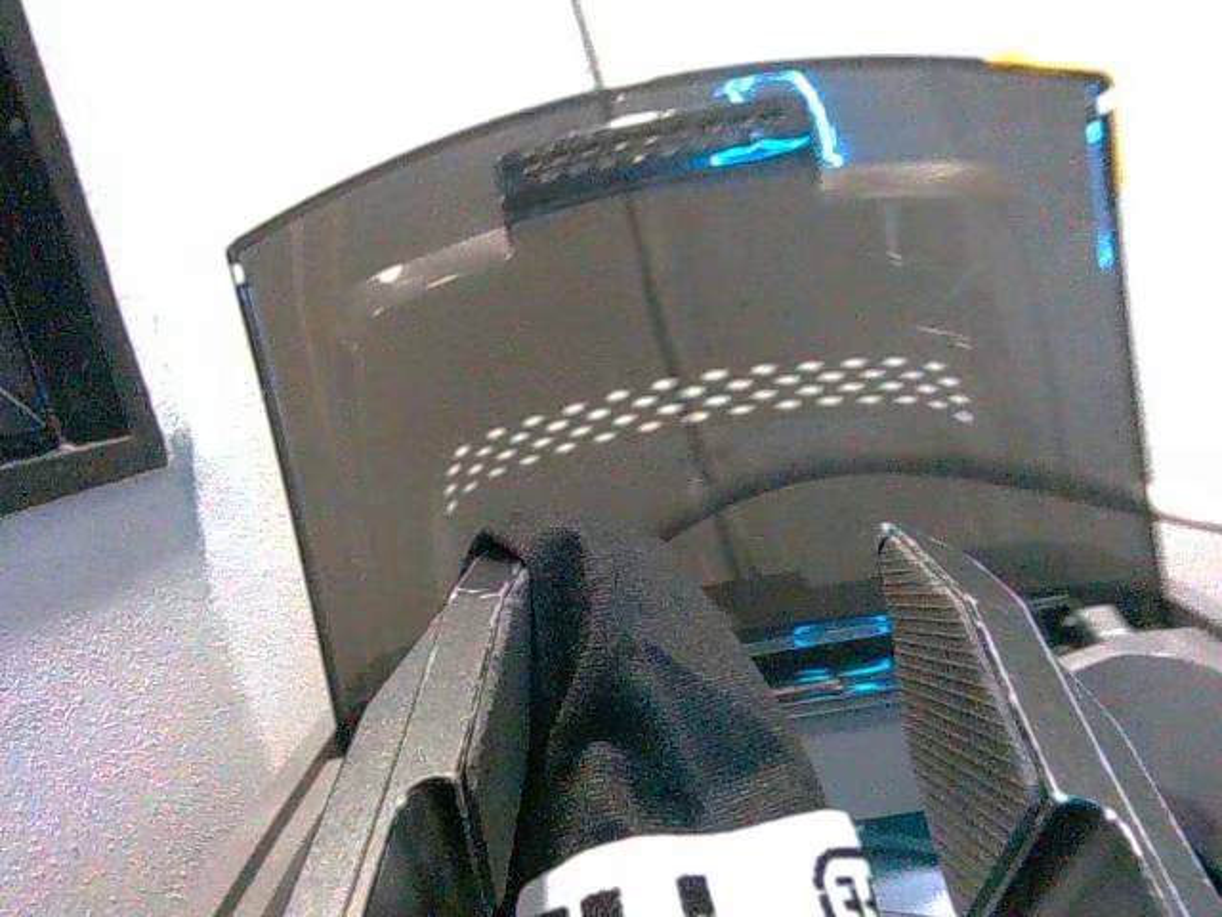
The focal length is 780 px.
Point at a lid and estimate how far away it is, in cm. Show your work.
Pixel: (760, 314)
Edge pixels: (277, 435), (1123, 309)
Size in pixels = sqrt((1123 - 277)**2 + (435 - 309)**2) = 855 px
Physical size ~ 40.9 cm
Depth = focal length * physical size / size in pixels = 780 * 40.9 / 855 = 37.3 cm
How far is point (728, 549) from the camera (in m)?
0.39
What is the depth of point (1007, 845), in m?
0.07
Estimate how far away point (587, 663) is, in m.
0.10
